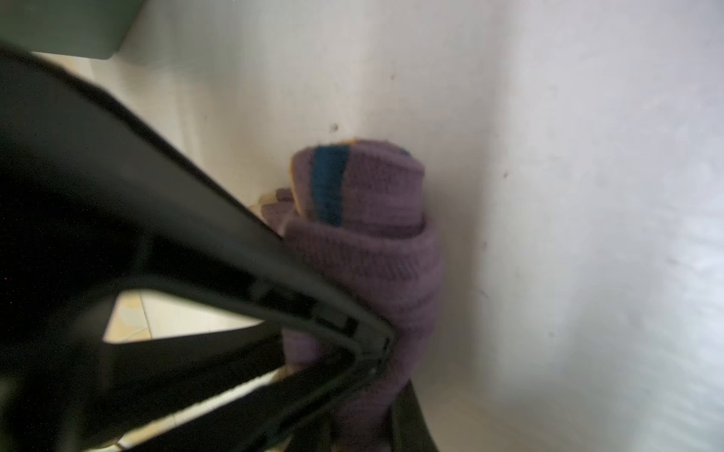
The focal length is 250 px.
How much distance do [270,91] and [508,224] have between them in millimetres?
104

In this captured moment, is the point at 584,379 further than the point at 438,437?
No

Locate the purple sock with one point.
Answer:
(364, 250)

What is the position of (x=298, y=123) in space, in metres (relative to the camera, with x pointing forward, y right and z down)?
(0.103, -0.026, -0.039)

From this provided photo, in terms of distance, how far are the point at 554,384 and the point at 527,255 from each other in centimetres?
3.5

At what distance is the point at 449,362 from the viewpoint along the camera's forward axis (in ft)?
0.29

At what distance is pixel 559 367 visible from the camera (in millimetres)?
66

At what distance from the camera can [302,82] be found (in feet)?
0.32

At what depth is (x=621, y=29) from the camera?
4.6 cm

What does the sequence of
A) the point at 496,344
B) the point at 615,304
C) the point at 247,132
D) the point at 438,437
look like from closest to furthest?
1. the point at 615,304
2. the point at 496,344
3. the point at 438,437
4. the point at 247,132

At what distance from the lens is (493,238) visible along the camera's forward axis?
68 mm

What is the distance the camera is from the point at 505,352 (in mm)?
75

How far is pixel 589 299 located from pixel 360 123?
0.08 meters

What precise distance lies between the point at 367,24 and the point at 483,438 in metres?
0.13

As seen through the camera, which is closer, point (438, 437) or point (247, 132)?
point (438, 437)

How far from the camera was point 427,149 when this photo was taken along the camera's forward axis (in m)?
0.07

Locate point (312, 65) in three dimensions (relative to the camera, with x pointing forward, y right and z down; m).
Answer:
(0.091, -0.018, -0.054)

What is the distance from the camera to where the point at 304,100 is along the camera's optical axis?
9.8 cm
